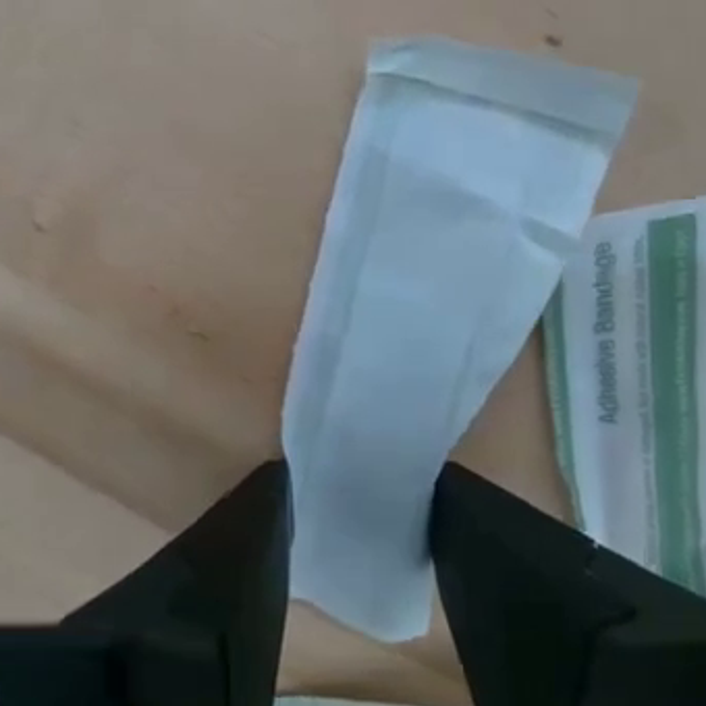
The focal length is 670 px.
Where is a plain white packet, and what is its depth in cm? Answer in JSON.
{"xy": [484, 136], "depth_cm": 9.0}
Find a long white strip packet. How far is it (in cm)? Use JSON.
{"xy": [663, 310], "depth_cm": 9.8}
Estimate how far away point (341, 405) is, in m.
0.101
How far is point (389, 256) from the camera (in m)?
0.094
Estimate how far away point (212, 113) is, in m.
0.090
